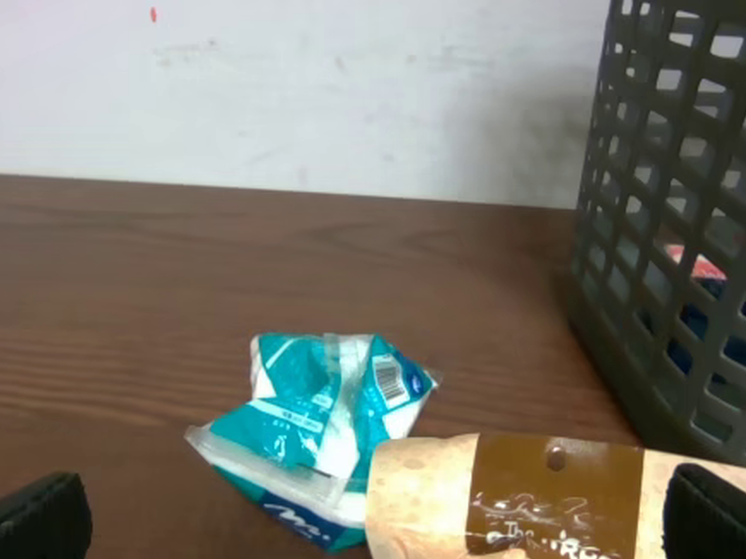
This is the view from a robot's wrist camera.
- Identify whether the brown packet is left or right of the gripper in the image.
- right
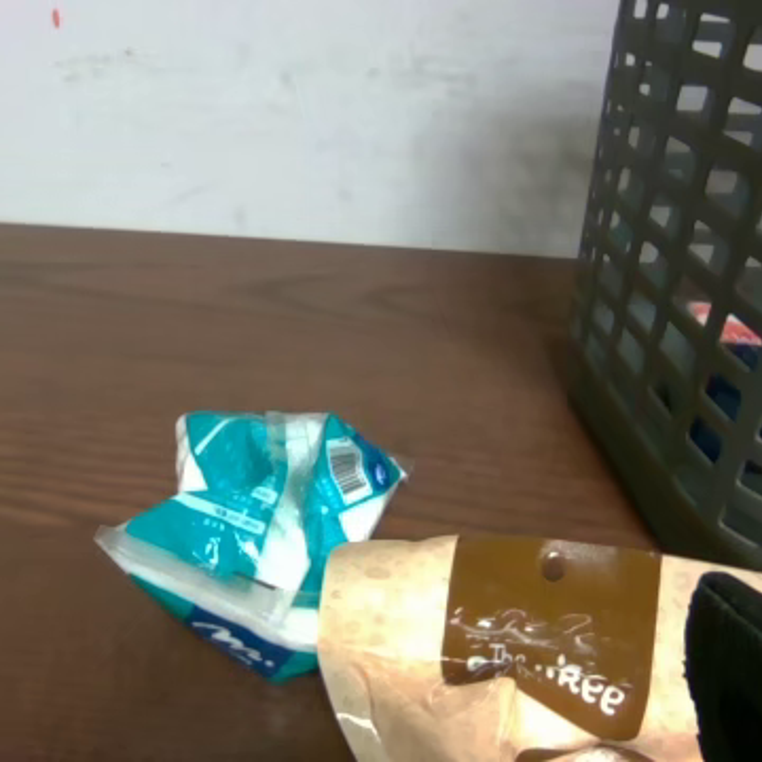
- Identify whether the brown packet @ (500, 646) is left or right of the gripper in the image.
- right
